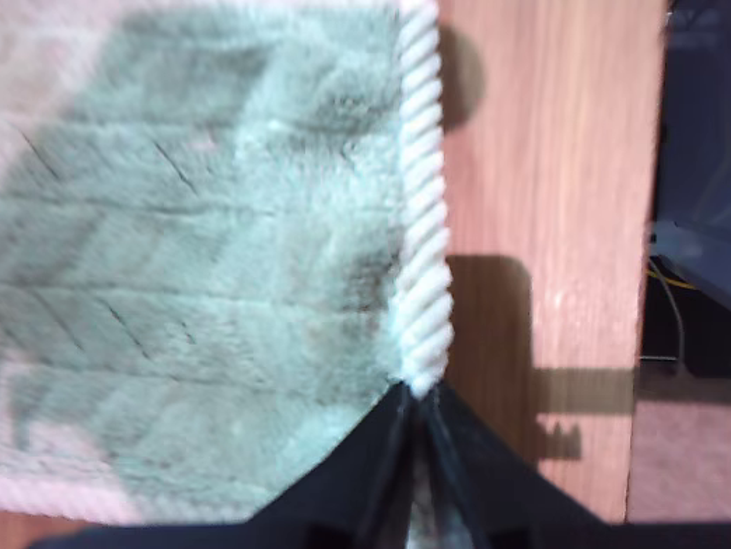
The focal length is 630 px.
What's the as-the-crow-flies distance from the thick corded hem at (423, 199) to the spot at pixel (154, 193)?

~0.069 m

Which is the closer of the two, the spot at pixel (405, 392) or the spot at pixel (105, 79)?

The spot at pixel (405, 392)

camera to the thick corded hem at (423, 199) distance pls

~0.149 m

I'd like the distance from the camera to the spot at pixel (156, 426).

~0.169 m

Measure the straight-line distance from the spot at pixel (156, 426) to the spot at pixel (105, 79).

~0.089 m

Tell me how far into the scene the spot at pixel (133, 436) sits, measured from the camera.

~0.170 m

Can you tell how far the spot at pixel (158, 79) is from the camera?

~0.160 m

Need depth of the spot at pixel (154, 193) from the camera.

~0.165 m

